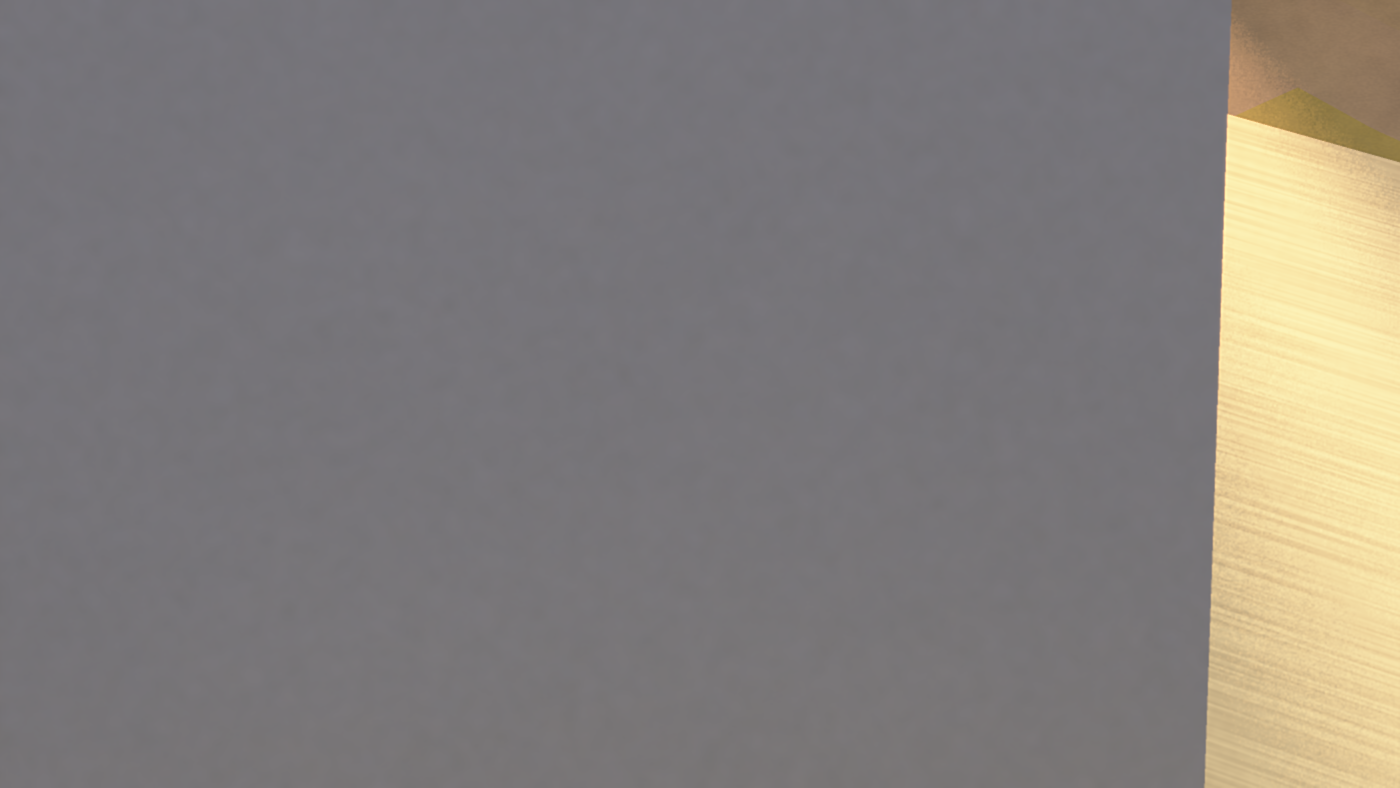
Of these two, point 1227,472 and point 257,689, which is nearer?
point 257,689

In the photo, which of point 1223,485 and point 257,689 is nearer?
point 257,689

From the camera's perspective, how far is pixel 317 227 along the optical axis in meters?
0.652

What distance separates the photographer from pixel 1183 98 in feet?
2.156

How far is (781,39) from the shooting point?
25.38 inches

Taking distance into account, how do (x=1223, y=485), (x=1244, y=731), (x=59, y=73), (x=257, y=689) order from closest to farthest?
(x=59, y=73) → (x=257, y=689) → (x=1244, y=731) → (x=1223, y=485)

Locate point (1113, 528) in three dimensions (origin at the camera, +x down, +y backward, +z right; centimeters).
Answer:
(1.9, -69.4, 5.8)

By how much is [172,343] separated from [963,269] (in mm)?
107

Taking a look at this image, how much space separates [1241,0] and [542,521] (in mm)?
326

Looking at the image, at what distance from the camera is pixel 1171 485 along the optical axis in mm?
692

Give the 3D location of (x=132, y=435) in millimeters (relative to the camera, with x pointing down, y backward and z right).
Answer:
(6, -666, -77)

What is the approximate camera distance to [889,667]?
2.307 feet

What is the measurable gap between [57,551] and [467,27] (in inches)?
3.83

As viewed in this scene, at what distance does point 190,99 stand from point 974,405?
0.119 metres

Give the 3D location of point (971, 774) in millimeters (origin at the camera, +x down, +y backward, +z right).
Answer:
(55, -716, 39)

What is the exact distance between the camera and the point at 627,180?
0.653m

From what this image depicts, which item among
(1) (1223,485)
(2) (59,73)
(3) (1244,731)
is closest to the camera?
(2) (59,73)

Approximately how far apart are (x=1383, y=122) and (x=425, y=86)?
0.328 m

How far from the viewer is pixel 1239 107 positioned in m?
0.932

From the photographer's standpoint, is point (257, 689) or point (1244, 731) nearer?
point (257, 689)

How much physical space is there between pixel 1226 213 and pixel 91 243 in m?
0.307

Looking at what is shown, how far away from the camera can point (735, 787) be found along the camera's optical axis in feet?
2.335

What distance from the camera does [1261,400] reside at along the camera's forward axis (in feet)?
2.782
